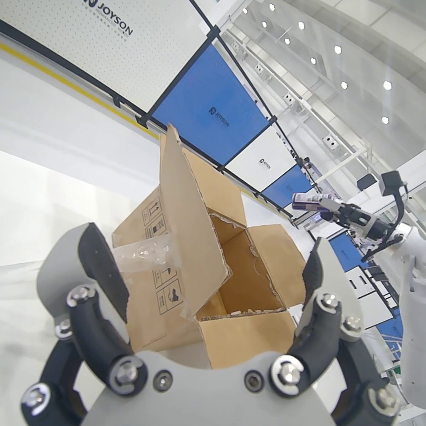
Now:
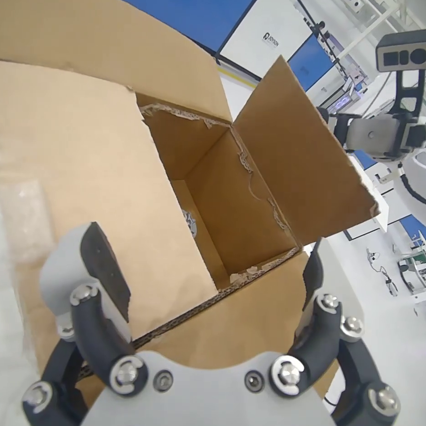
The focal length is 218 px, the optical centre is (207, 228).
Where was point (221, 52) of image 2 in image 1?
[226, 166]
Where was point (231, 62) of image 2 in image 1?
[233, 175]
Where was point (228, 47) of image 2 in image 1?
[232, 164]
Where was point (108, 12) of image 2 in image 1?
[197, 168]
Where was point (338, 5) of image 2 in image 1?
[318, 143]
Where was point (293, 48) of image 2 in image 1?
[281, 171]
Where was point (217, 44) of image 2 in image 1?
[224, 161]
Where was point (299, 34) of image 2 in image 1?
[287, 162]
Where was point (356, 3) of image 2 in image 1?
[332, 143]
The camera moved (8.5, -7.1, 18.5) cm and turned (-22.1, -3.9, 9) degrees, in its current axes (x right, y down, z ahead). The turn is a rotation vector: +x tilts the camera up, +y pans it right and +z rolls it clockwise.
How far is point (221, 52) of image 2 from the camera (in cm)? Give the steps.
Same point in image 1: (226, 166)
Lens distortion: too large to triangulate
Estimated depth ≈ 250.5 cm
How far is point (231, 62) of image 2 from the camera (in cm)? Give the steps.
Same point in image 1: (233, 175)
Lens distortion: too large to triangulate
Estimated depth ≈ 270.2 cm
